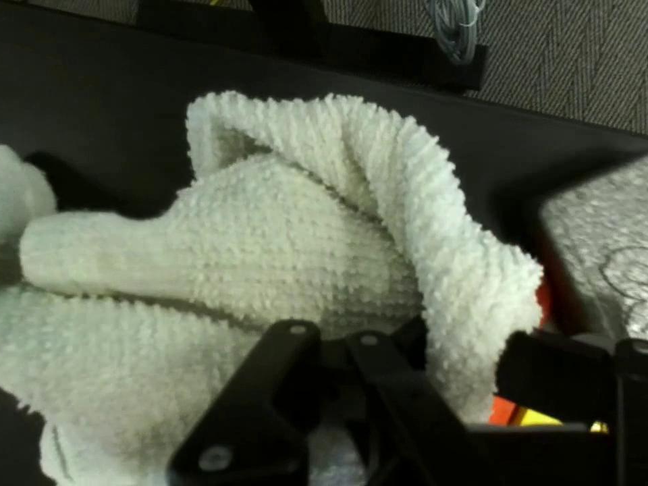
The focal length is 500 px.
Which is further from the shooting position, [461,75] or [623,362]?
[461,75]

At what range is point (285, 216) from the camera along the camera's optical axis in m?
0.149

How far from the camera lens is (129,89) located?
205 millimetres

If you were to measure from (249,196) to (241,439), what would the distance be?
8.1 centimetres

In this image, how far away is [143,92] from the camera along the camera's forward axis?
0.204 meters

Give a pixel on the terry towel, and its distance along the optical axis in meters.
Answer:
(306, 249), 0.148 meters

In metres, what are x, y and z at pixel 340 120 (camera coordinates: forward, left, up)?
(0.148, -0.005, 0.037)

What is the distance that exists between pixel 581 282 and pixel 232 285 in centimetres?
12.5

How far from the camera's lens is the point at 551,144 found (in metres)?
0.179

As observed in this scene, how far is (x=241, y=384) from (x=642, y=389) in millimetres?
78

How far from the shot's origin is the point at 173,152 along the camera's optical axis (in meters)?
0.204

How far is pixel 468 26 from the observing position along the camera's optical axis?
22.36 inches

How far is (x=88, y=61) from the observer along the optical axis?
0.682 feet

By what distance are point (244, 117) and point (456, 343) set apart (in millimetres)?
92

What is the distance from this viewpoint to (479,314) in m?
0.125

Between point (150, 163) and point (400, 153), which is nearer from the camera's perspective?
point (400, 153)

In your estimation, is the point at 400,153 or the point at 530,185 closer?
the point at 400,153

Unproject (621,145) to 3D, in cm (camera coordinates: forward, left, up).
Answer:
(17.5, -11.0, 3.6)
